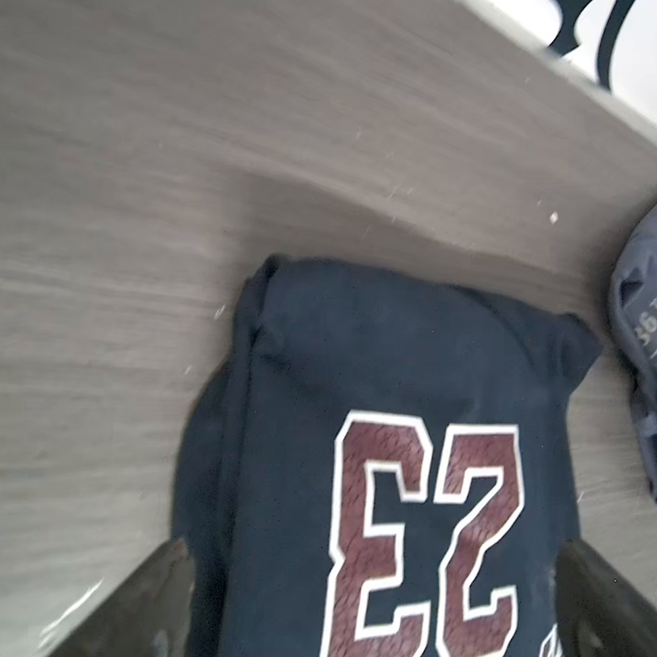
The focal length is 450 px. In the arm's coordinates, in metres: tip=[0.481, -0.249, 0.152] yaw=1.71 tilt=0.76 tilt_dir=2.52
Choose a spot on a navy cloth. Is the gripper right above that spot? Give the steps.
Navy cloth: pixel (372, 357)
Going straight down, the gripper lands at: (194, 453)
Gap right in the picture ≈ 0.076 m
Gap up in the picture ≈ 0.039 m
Picture right, in the arm's axes = (cos(yaw), sin(yaw)) = (cos(1.71), sin(1.71)) = (-0.139, 0.990)
Picture up, in the arm's axes = (-sin(yaw), cos(yaw)) = (-0.990, -0.139)
Move = gap right × picture right + gap up × picture up = 0.076 × (-0.139, 0.990) + 0.039 × (-0.990, -0.139) = (-0.049, 0.070) m
Goal = tip + move = (0.481, -0.249) + (-0.049, 0.070) = (0.432, -0.179) m
Distance to move = √((-0.049)² + 0.070²) = 0.085 m
Lined up (within 0.02 m)? 0.085 ≥ 0.02, so no
